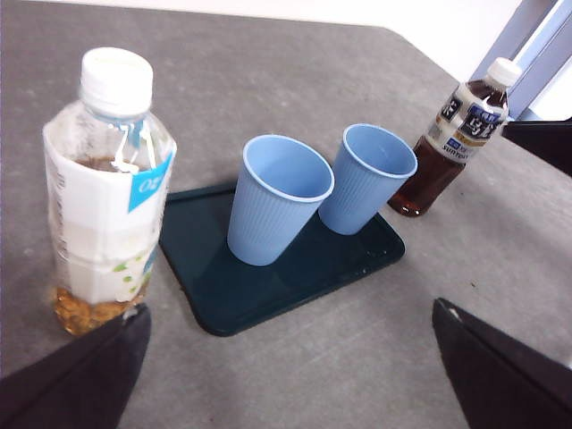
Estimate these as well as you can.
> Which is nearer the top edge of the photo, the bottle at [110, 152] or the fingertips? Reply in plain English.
The bottle at [110, 152] is nearer the top of the photo than the fingertips.
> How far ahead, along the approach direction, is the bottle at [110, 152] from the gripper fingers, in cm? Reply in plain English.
To be level with the bottle at [110, 152], the gripper must still advance 8.6 cm.
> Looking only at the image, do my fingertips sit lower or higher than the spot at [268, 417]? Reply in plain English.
The fingertips are higher in the image.
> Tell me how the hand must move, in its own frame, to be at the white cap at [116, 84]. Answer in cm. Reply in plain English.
Measured from the fingertips in the tool frame, the white cap at [116, 84] lies 7.7 cm left, 6.2 cm up and 8.1 cm forward.
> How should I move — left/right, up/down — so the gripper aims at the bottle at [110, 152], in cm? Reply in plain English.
Getting the TCP in line with the bottle at [110, 152] takes 8.7 cm left and 3.1 cm up.
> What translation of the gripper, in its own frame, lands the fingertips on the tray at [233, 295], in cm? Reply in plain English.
Measured from the fingertips in the gripper frame, the tray at [233, 295] lies 5.4 cm left, 12.4 cm down and 21.2 cm forward.
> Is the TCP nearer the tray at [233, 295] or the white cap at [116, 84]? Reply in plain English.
Between the white cap at [116, 84] and the tray at [233, 295], the end-of-arm tool is nearest to the white cap.
